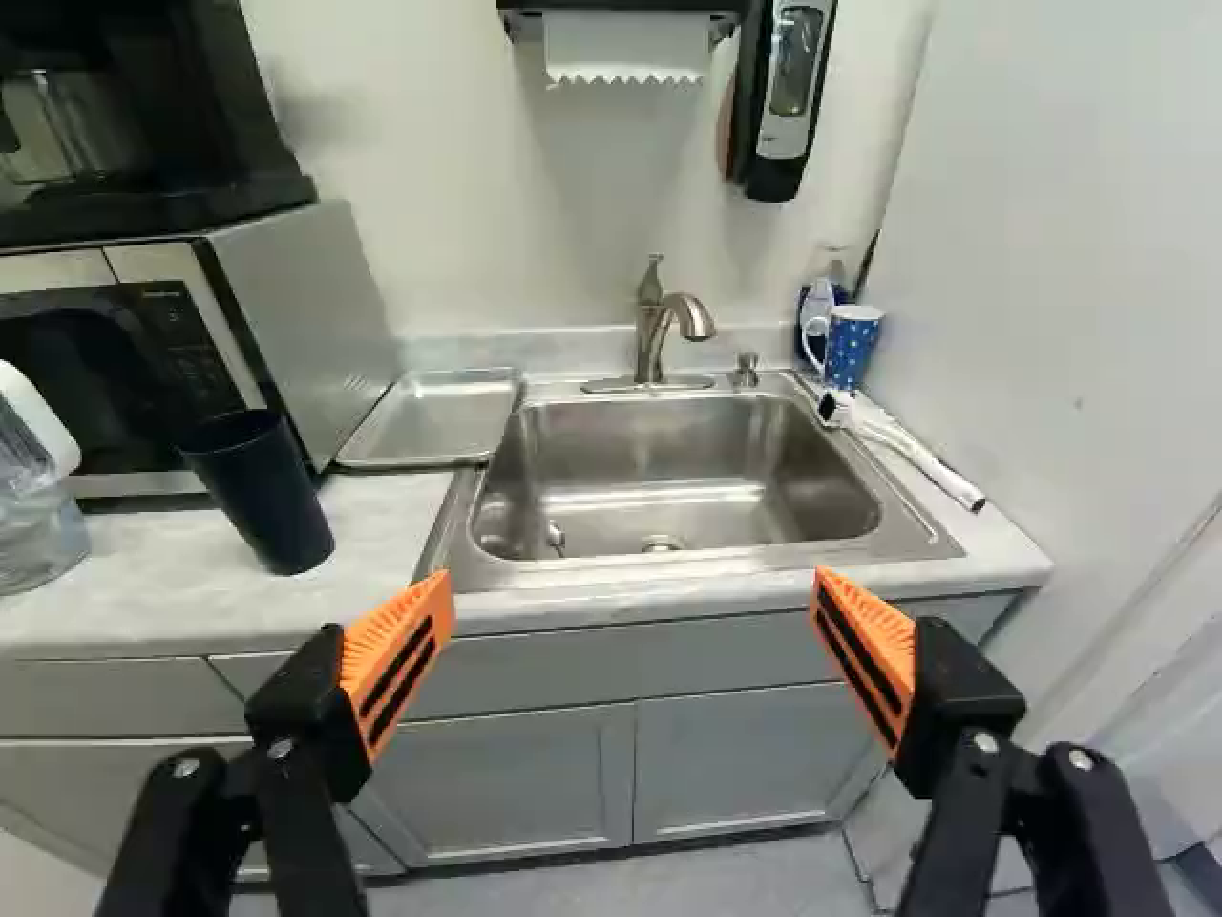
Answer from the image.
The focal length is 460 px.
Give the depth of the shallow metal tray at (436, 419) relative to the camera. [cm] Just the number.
79.2
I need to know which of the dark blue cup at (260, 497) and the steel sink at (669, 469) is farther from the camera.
steel sink
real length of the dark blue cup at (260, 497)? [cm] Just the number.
18.4
